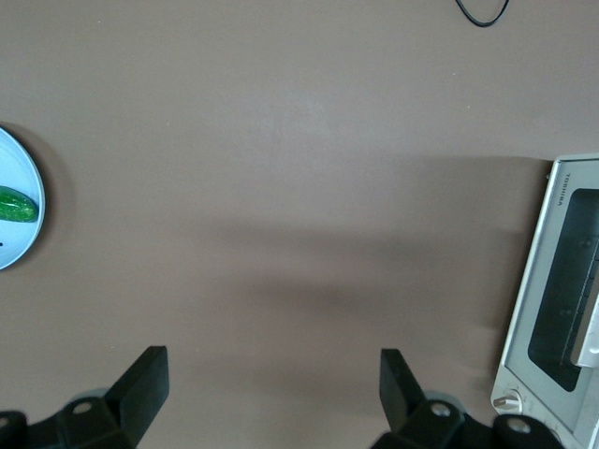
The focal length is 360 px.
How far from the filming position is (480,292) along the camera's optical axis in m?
0.528

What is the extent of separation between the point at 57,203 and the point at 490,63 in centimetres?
64.4

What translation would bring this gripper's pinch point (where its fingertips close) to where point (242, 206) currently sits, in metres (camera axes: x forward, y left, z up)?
(0.364, 0.078, 0.080)

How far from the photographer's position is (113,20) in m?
0.488

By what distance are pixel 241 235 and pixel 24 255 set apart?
330mm

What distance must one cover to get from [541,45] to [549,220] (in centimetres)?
23.6

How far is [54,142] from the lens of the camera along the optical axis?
0.512 m

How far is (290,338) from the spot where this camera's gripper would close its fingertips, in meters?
0.408

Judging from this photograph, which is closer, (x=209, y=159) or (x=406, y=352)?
(x=209, y=159)

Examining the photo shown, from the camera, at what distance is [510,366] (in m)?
0.496

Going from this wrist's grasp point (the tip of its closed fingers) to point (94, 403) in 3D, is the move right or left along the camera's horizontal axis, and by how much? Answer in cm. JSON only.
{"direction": "left", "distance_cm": 4.7}

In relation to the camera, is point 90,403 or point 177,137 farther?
point 177,137

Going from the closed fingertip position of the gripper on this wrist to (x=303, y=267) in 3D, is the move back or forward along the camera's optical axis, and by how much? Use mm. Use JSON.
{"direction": "forward", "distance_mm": 375}

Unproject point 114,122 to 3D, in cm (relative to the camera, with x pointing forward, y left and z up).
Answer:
(50.6, 26.7, 14.6)

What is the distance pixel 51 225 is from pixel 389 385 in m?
0.576

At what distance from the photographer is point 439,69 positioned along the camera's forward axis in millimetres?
488

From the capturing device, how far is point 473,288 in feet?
1.731

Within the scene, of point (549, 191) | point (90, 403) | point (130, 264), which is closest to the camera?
point (90, 403)

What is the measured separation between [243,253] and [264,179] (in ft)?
0.372

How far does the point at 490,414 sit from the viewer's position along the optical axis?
21.89 inches

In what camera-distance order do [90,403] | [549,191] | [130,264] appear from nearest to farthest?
[90,403]
[549,191]
[130,264]

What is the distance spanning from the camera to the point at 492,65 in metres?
0.485

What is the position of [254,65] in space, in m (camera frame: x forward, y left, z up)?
(0.492, 0.068, 0.220)

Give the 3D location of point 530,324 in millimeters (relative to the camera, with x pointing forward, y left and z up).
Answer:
(477, -302, -132)

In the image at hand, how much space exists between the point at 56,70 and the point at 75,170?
0.139 meters

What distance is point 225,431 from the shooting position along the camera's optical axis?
569 mm

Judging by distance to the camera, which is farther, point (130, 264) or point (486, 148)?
point (130, 264)
